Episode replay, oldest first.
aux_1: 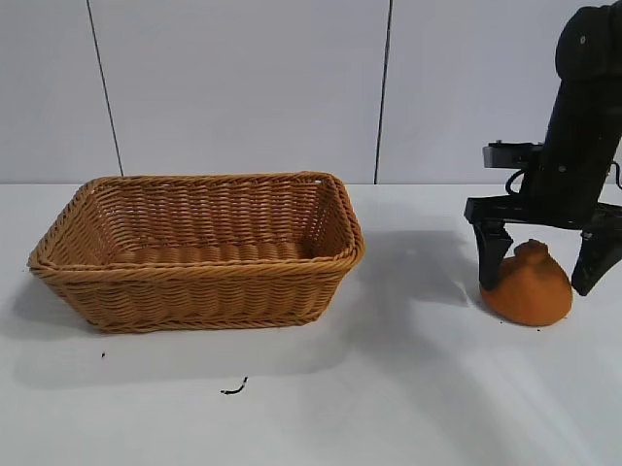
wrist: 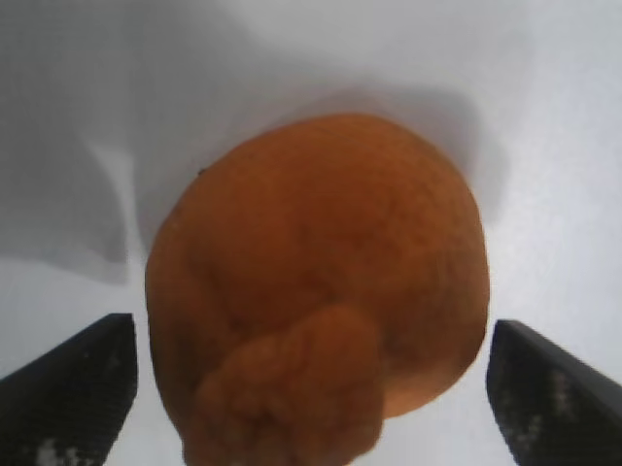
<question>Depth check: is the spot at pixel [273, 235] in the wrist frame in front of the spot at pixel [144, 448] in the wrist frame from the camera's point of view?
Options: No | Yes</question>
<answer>Yes</answer>
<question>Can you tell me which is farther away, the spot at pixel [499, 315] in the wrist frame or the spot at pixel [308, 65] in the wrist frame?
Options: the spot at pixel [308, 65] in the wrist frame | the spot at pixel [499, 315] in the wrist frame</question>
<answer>the spot at pixel [499, 315] in the wrist frame</answer>
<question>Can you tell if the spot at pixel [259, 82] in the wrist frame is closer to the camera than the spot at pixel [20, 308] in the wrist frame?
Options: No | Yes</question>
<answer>Yes</answer>
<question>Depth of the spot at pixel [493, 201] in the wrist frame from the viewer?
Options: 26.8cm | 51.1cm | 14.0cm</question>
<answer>14.0cm</answer>
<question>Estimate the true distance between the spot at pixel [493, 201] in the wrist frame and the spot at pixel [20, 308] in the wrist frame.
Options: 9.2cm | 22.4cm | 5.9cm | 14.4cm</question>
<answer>14.4cm</answer>
